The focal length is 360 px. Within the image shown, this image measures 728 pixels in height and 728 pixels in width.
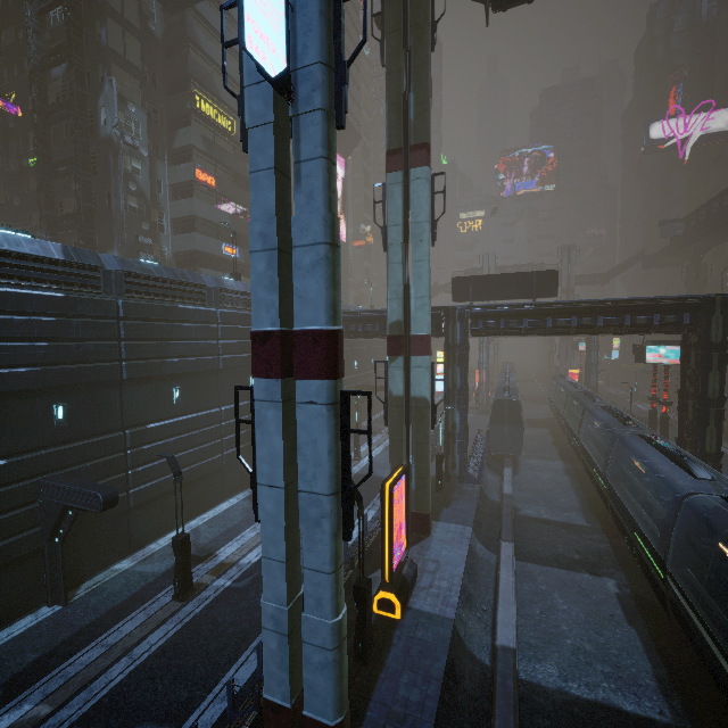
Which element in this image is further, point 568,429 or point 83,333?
point 568,429

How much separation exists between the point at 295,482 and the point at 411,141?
16.5 metres

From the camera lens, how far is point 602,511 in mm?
23156

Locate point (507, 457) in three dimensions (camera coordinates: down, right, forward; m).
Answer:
(8.12, 12.45, 31.50)

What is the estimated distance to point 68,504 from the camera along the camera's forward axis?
12.9 m

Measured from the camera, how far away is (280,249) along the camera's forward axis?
8.13m

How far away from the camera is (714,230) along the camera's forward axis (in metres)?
45.9

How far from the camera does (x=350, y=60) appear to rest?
7484 mm

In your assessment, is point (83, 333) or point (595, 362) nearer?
point (83, 333)

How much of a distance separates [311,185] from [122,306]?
1323cm

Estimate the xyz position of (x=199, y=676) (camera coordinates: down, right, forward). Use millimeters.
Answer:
(9349, -4921, 10898)

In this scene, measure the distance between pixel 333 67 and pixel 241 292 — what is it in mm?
18648

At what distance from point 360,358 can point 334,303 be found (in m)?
35.5

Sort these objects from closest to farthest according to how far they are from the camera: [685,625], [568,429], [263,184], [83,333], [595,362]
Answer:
[263,184]
[685,625]
[83,333]
[568,429]
[595,362]

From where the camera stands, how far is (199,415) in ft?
67.8

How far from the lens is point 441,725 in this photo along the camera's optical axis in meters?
9.73

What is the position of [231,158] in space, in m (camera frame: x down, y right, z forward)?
(-20.43, -13.19, 36.22)

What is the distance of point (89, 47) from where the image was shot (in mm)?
27000

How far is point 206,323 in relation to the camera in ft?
70.0

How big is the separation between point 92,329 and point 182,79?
2929 centimetres

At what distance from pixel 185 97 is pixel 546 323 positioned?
3492 centimetres

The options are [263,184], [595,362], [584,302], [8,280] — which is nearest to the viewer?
[263,184]
